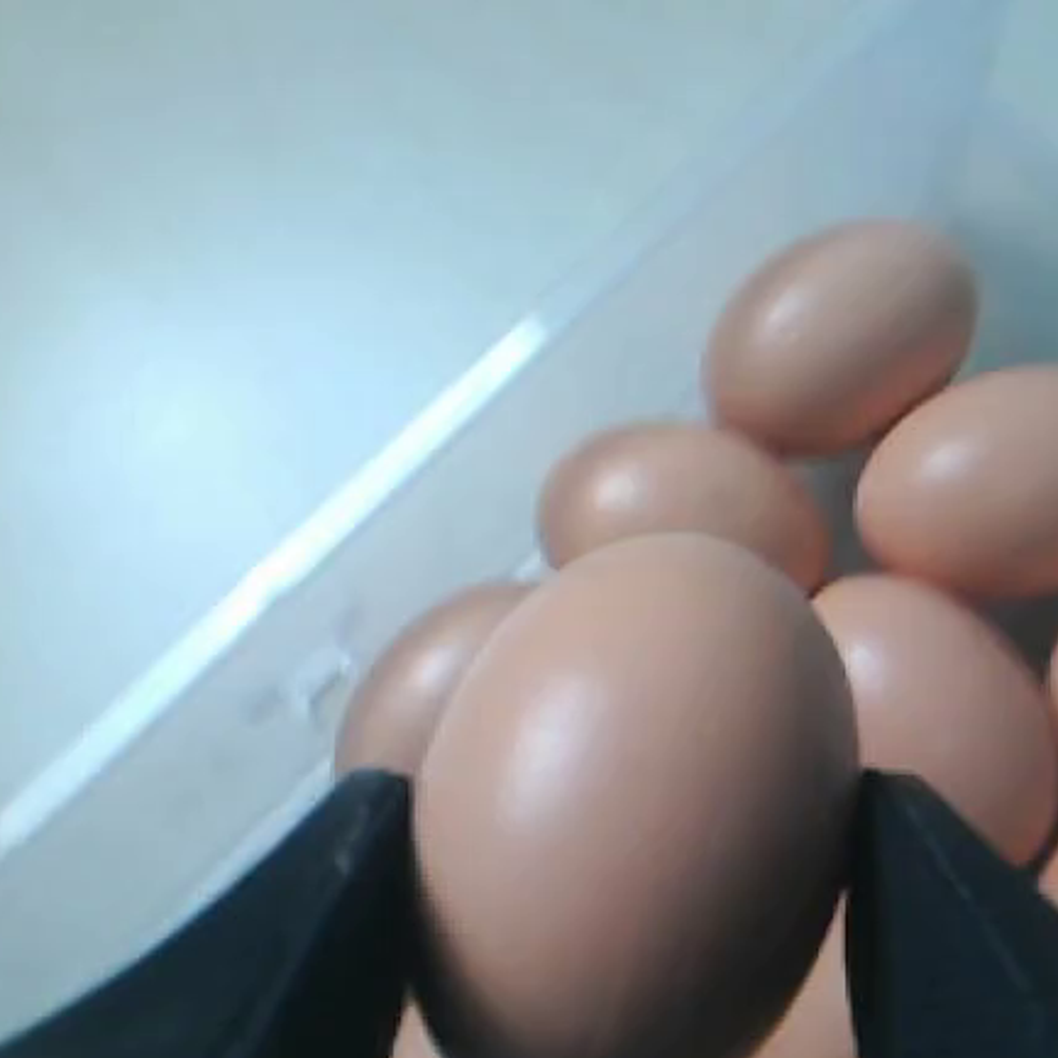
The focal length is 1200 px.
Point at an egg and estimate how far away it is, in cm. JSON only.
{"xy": [634, 812], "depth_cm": 9.8}
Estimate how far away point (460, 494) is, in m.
0.228
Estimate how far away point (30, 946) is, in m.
0.220
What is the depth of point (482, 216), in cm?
30.5
